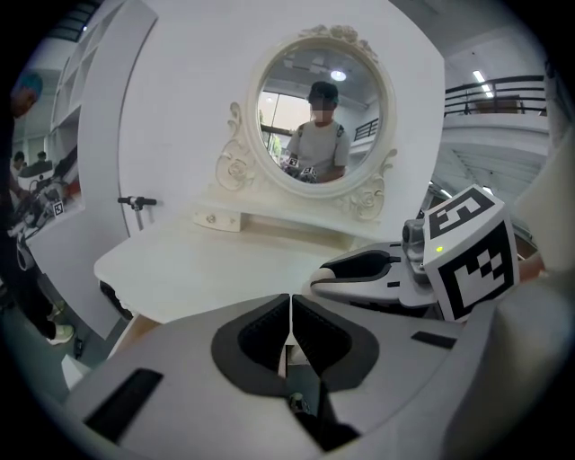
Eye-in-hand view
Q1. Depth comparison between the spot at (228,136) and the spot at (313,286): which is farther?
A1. spot at (228,136)

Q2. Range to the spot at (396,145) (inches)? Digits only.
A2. 15.8

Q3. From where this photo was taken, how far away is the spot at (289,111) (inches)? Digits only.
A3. 15.6

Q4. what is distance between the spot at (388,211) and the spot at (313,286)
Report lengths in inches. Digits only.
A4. 22.4

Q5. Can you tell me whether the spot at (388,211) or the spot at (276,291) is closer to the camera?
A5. spot at (276,291)

